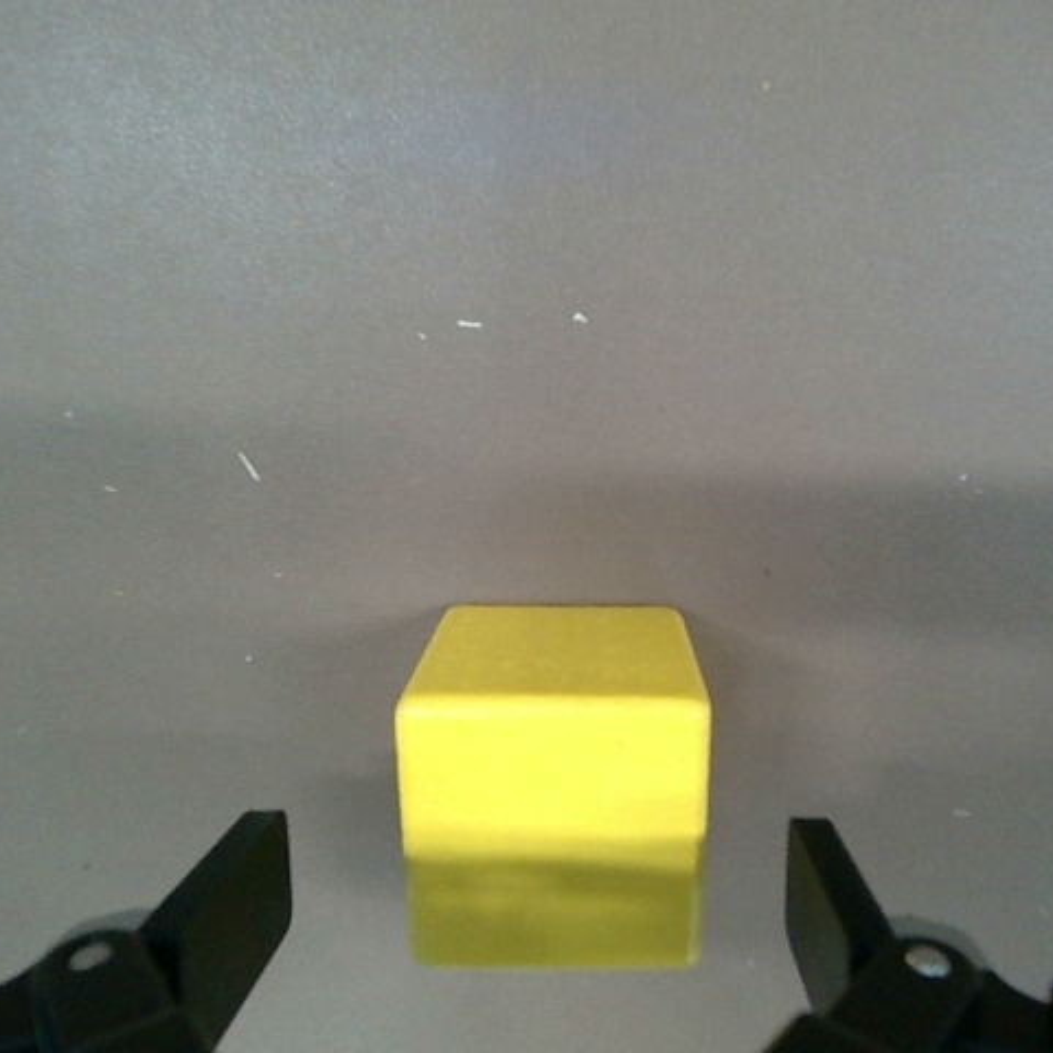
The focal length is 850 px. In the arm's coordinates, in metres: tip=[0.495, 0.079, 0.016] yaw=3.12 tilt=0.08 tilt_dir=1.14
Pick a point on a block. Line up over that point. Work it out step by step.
Block: pixel (553, 779)
Where the gripper would land: (546, 838)
Offset right in the picture ≈ 0.003 m
Offset up in the picture ≈ 0.026 m
Picture right, in the arm's axes = (cos(yaw), sin(yaw)) = (cos(3.12), sin(3.12)) = (-1.000, 0.022)
Picture up, in the arm's axes = (-sin(yaw), cos(yaw)) = (-0.022, -1.000)
Move = offset right * picture right + offset up * picture up = 0.003 * (-1.000, 0.022) + 0.026 * (-0.022, -1.000) = (-0.004, -0.026) m
Target = tip + move = (0.495, 0.079) + (-0.004, -0.026) = (0.491, 0.053) m
Length of the move = sqrt((-0.004)^2 + (-0.026)^2) = 0.026 m
Lined up already (within 0.02 m)? 0.026 >= 0.02, so no
